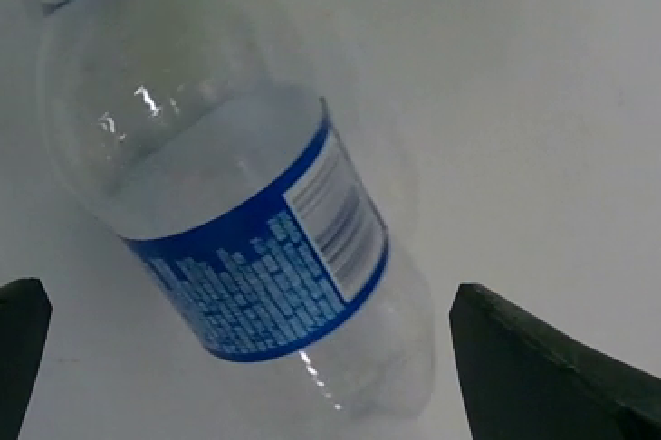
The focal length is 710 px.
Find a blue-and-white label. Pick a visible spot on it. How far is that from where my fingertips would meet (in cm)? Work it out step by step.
Where the fingertips would meet: pixel (244, 298), depth ≈ 14.9 cm
Blue-and-white label: pixel (267, 276), depth ≈ 15.4 cm
Forward = object depth − fingertip depth = 15.4 − 14.9 = 0.5 cm
Right of the fingertips ≈ 0.5 cm
Down from the fingertips ≈ -0.4 cm
Distance = √(forward² + right² + down²) = √(0.5² + 0.5² + (-0.4)²) = 0.8 cm
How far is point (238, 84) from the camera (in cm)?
14.2
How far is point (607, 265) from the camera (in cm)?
28.1
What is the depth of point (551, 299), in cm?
27.6
